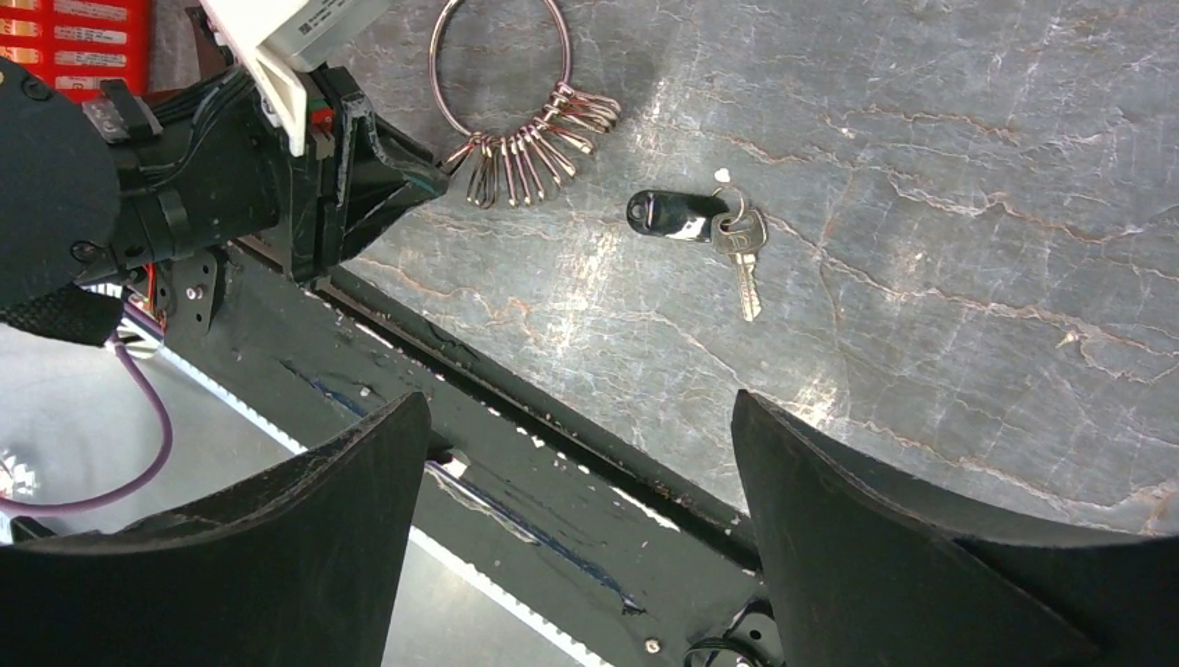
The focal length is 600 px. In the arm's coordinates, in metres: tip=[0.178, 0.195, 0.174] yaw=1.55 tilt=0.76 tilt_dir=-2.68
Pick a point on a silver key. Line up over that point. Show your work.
Silver key: pixel (738, 232)
Going straight down, the gripper lands at: (716, 300)
Error right in the image ≈ 0.010 m
Error up in the image ≈ 0.033 m
Image right, in the arm's axes = (cos(yaw), sin(yaw)) = (cos(1.55), sin(1.55)) = (0.021, 1.000)
Image up, in the arm's axes = (-sin(yaw), cos(yaw)) = (-1.000, 0.021)
Move = error right * image right + error up * image up = 0.010 * (0.021, 1.000) + 0.033 * (-1.000, 0.021) = (-0.033, 0.011) m
Target = tip + move = (0.178, 0.195) + (-0.033, 0.011) = (0.145, 0.206) m
Length of the move = sqrt((-0.033)^2 + 0.011^2) = 0.035 m
Already lined up (within 0.02 m)? 0.035 >= 0.02, so no
